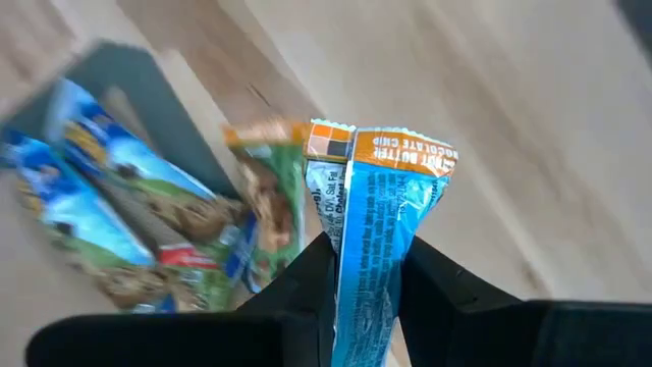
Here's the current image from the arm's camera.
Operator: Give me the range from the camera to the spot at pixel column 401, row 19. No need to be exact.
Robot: 162 mm
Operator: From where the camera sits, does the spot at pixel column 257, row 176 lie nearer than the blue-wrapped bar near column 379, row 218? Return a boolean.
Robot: False
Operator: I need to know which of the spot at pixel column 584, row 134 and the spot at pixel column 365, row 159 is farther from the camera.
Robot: The spot at pixel column 584, row 134
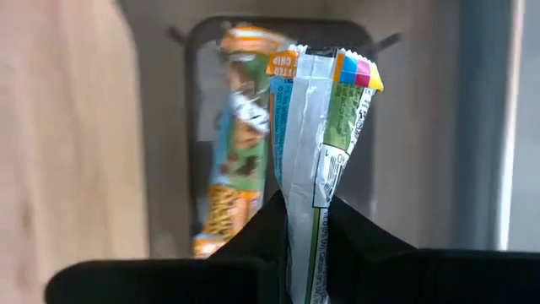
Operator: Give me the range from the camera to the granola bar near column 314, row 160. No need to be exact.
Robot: 85 mm
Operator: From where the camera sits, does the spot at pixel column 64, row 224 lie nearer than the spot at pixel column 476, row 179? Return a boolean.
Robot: True
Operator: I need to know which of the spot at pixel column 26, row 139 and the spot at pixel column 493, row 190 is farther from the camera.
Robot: The spot at pixel column 493, row 190
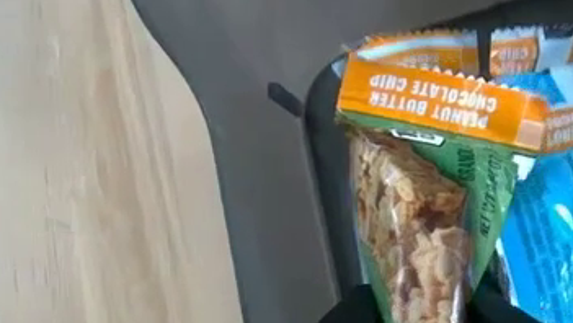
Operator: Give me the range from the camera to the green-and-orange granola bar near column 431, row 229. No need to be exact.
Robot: 87 mm
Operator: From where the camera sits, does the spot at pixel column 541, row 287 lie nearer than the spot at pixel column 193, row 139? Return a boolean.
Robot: True
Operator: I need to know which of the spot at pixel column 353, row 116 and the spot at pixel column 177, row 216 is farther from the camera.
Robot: The spot at pixel column 177, row 216
